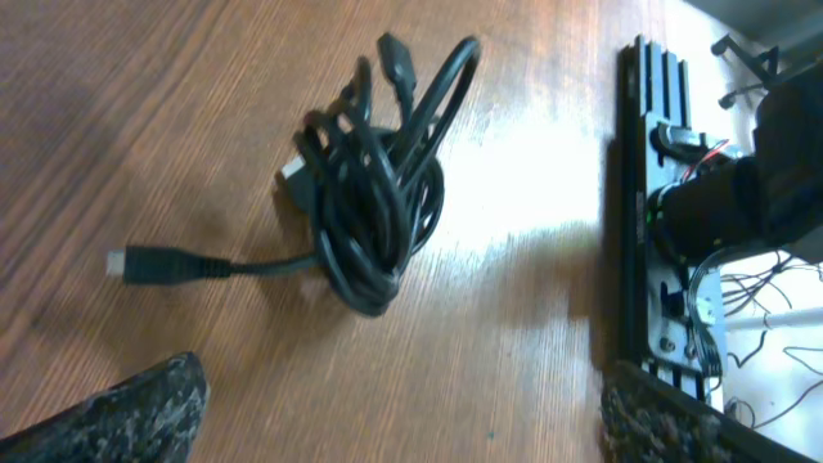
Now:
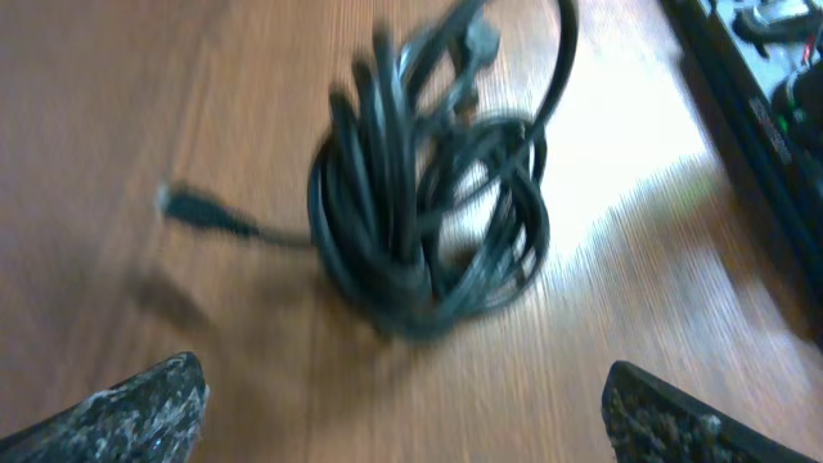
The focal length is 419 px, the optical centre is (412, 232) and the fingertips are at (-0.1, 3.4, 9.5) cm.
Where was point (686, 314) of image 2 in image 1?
[528, 324]
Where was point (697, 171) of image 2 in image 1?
[583, 229]
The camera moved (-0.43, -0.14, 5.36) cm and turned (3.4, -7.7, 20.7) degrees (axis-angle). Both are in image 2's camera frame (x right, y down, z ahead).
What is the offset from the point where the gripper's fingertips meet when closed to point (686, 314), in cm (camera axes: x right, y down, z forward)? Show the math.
In image 1: (528, 324)
Lens distortion: small
Without the rotation = (528, 324) rotated by (-3.4, 7.7, -20.7) degrees = (624, 295)
Parallax in x = 624 − 686 = -62 px
Pixels from centre = 624 − 412 = 212 px
Depth = (focal length × move right − pixels from centre × move ahead) / parallax = (419 × (-0.43) − 212 × 5.36) / (-62) = (-180.17 − 1136.32) / (-62) = -1316.49 / (-62) = 21.2 cm
Right of the camera ≈ 14.0 cm
Down from the camera ≈ 4.2 cm
From the fingertips = (right, down, depth) − fingertips = (14.0, 4.2, 21.2) − (-0.1, 3.4, 9.5) = (14.1, 0.8, 11.7) cm
Is that point where the fingertips would close? no
